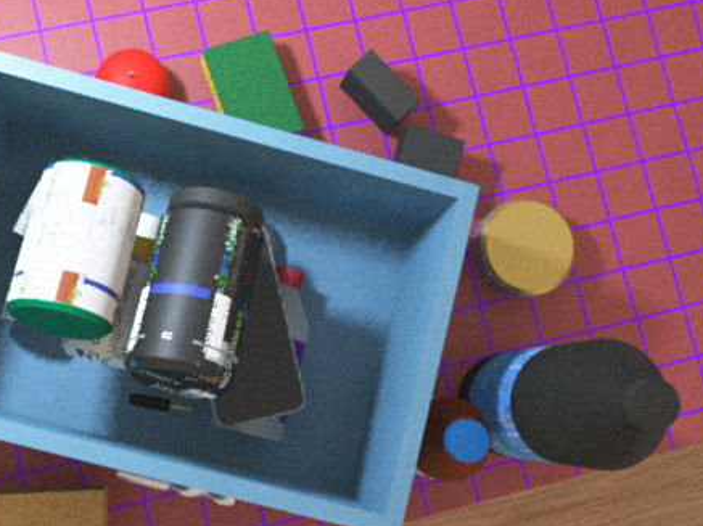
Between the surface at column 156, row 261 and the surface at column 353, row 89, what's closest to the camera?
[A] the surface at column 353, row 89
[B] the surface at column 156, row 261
B
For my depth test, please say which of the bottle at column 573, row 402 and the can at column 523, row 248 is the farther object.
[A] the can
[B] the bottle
A
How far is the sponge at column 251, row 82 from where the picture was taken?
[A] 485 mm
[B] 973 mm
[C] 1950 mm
B
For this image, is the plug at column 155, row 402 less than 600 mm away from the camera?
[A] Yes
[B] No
B
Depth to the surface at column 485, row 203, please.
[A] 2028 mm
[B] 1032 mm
B
